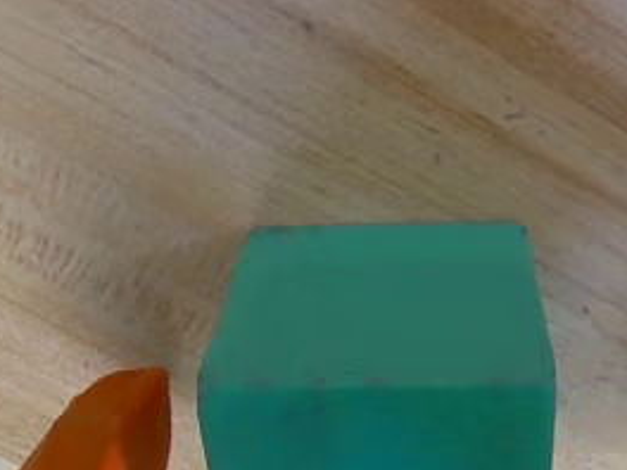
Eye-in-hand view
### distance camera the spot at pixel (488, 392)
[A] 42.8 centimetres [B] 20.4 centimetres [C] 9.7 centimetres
[C] 9.7 centimetres

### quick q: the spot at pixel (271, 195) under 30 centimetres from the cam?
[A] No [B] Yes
[B] Yes

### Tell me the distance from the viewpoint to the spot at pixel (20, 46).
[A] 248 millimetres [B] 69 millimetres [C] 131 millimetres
[C] 131 millimetres

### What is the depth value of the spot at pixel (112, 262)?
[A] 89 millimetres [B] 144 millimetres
[B] 144 millimetres

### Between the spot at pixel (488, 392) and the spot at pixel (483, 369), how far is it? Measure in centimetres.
0.3 centimetres

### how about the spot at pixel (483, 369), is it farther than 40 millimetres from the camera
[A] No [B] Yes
[B] Yes

